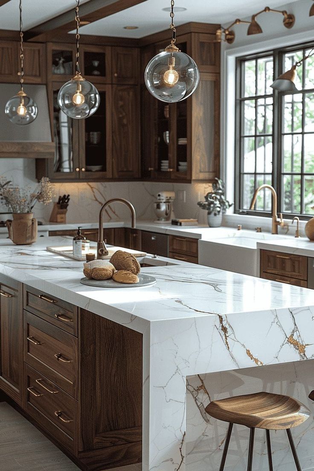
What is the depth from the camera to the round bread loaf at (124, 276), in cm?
325.2
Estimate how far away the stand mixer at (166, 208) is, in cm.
687.5
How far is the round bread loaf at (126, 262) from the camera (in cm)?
343.9
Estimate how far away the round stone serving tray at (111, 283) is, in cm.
325.6
